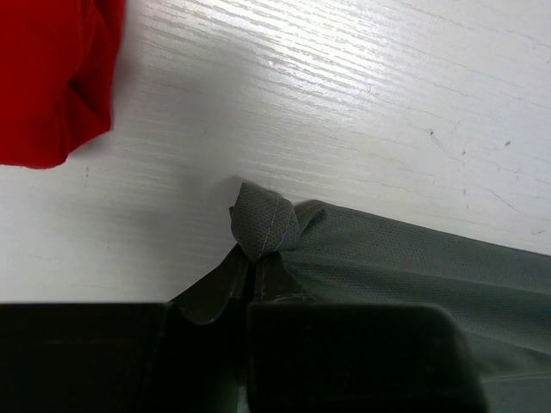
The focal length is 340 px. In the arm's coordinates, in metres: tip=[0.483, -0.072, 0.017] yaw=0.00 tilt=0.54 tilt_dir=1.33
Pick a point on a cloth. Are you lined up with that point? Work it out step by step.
Cloth: at (58, 43)
Going straight down, the gripper lands at: (256, 244)
Error right in the picture ≈ -0.049 m
Error up in the picture ≈ 0.077 m
Picture right, in the arm's axes = (cos(yaw), sin(yaw)) = (cos(0.00), sin(0.00)) = (1.000, 0.000)
Picture up, in the arm's axes = (-sin(yaw), cos(yaw)) = (0.000, 1.000)
Move = error right · picture right + error up · picture up = -0.049 · (1.000, 0.000) + 0.077 · (0.000, 1.000) = (-0.049, 0.077) m
Goal = tip + move = (0.483, -0.072) + (-0.049, 0.077) = (0.434, 0.005) m
Length of the move = √((-0.049)² + 0.077²) = 0.091 m
Lined up (within 0.02 m)? 0.091 ≥ 0.02, so no
